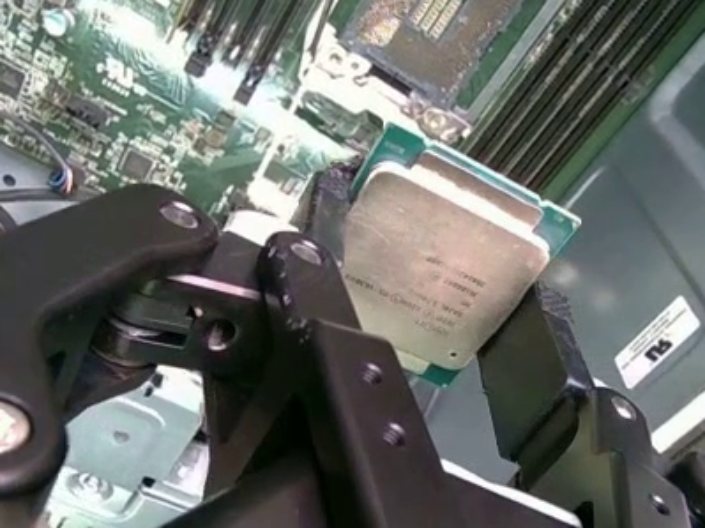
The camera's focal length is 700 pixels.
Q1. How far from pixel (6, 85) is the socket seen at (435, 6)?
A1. It's about 17.5 cm.

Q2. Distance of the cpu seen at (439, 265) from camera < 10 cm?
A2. Nope

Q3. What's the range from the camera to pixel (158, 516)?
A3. That's 30.5 cm.

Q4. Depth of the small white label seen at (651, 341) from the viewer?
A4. Depth: 21.3 cm.

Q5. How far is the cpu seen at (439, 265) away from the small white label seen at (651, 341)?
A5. The distance is about 10.2 cm.

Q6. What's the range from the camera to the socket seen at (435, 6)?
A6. Roughly 26.4 cm from the viewpoint.

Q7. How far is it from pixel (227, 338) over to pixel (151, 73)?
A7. Somewhere around 20.5 cm.

